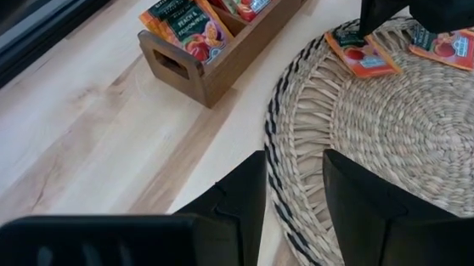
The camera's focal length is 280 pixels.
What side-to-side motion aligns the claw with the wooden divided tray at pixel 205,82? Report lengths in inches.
2.8in to the left
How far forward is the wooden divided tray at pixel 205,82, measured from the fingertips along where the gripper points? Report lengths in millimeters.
around 148mm
